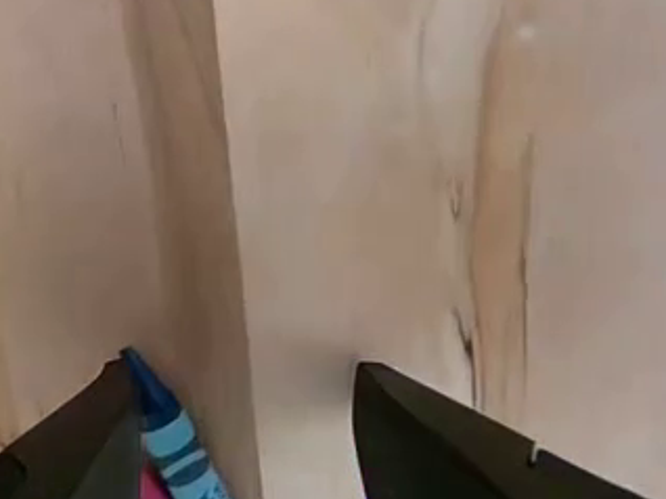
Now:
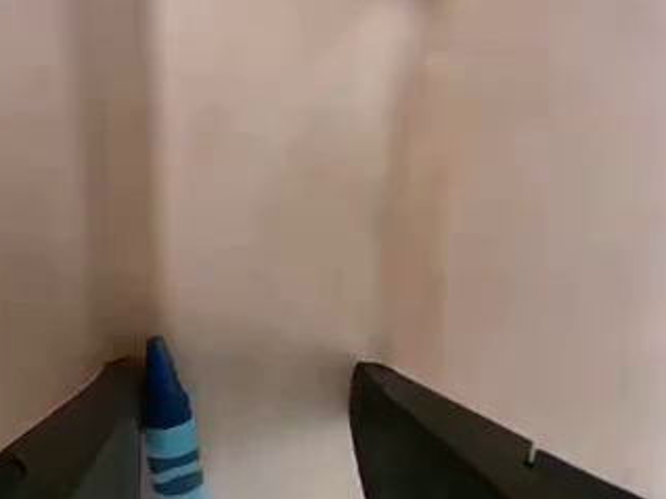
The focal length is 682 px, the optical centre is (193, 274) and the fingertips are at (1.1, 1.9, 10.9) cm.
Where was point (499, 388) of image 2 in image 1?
[602, 377]
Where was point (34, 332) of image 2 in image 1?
[118, 328]
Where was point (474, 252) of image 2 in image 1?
[570, 239]
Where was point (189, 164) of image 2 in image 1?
[256, 164]
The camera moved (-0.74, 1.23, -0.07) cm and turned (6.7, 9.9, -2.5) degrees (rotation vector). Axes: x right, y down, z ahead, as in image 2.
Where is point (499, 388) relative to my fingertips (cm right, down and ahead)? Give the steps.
Same point in image 1: (602, 377)
Lens distortion: small
Without the rotation = (602, 377) rotated by (-6.7, -9.9, 2.5) degrees = (457, 463)
Parallax in y = 463 - 388 = 75 px
Pixels from centre = 463 - 274 = 189 px
Depth = (focal length · move down - pixels from centre · move ahead) / parallax = (682 · 1.23 - 189 · (-0.07)) / 75 = (838.86 - (-13.23)) / 75 = 852.09 / 75 = 11.4 cm
Right of the camera = (x - centre x) · depth / focal length = (499 - 193) · 11.4 / 682 = 5.1 cm
Down from the camera = (y - centre y) · depth / focal length = (388 - 274) · 11.4 / 682 = 1.9 cm
Offset = (right, down, depth) - fingertips = (5.1, 1.9, 11.4) - (1.1, 1.9, 10.9) = (4.0, 0.0, 0.5) cm
Between the fingers? maybe
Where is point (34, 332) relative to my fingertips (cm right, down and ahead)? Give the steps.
Same point in image 1: (118, 328)
Lens distortion: small
Without the rotation = (118, 328) rotated by (-6.7, -9.9, 2.5) degrees = (-11, 407)
Parallax in y = 407 - 332 = 75 px
Pixels from centre = 407 - 274 = 133 px
Depth = (focal length · move down - pixels from centre · move ahead) / parallax = (682 · 1.23 - 133 · (-0.07)) / 75 = (838.86 - (-9.31)) / 75 = 848.17 / 75 = 11.3 cm
Right of the camera = (x - centre x) · depth / focal length = (34 - 193) · 11.3 / 682 = -2.6 cm
Down from the camera = (y - centre y) · depth / focal length = (332 - 274) · 11.3 / 682 = 1.0 cm
Offset = (right, down, depth) - fingertips = (-2.6, 1.0, 11.3) - (1.1, 1.9, 10.9) = (-3.7, -0.9, 0.4) cm
Between the fingers? maybe
